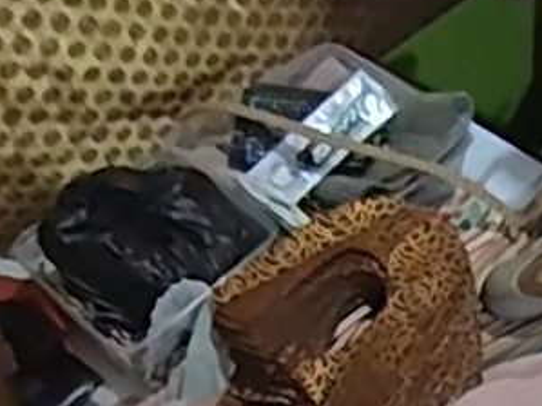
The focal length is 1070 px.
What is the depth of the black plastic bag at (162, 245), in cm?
81.9
